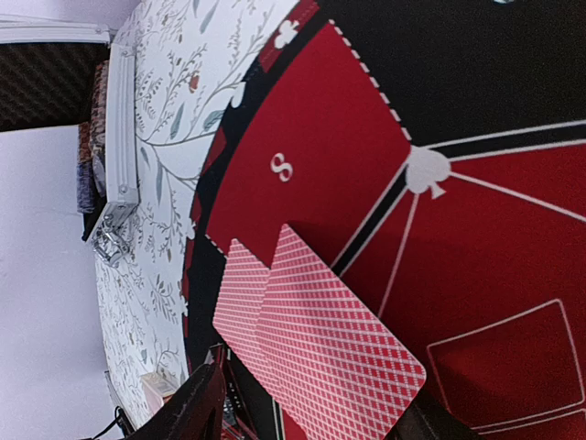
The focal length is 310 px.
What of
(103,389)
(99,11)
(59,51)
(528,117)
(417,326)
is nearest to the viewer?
(528,117)

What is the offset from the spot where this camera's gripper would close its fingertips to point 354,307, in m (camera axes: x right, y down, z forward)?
(0.019, -0.023, 0.006)

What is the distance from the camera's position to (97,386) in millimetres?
580

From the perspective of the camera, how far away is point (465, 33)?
7.6 cm

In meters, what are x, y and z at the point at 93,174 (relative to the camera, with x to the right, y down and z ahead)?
(-0.287, -0.063, 0.381)

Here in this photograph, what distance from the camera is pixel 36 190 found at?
1.463 ft

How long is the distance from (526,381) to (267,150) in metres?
0.135

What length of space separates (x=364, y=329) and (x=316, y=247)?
0.131 ft

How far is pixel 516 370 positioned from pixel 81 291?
70.8 centimetres

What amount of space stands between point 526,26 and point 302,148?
0.095 metres

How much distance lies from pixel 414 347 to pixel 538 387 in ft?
0.146

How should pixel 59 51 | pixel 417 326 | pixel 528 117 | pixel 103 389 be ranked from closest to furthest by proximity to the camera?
pixel 528 117, pixel 417 326, pixel 59 51, pixel 103 389

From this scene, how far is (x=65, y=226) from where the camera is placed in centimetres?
50.1

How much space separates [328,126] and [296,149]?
0.061ft

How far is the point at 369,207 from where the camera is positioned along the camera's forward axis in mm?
105

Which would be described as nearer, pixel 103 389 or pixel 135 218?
pixel 135 218

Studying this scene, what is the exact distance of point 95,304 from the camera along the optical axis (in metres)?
0.567

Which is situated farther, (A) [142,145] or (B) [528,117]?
(A) [142,145]

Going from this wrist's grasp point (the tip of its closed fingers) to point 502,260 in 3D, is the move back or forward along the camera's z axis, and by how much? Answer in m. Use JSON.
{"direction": "back", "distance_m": 0.019}

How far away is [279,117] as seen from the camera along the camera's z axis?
0.441ft

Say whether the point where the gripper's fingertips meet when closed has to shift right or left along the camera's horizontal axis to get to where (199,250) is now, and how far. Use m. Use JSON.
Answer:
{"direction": "left", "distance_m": 0.061}

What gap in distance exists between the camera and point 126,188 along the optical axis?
0.270 m

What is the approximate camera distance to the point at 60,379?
51.0 centimetres

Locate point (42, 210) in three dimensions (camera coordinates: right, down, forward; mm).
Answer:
(-480, -15, 461)

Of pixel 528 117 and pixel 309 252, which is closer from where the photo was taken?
pixel 528 117

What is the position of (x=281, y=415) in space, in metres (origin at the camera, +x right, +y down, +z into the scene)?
(-0.007, 0.103, 0.141)

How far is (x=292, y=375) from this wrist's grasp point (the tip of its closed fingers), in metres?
0.026
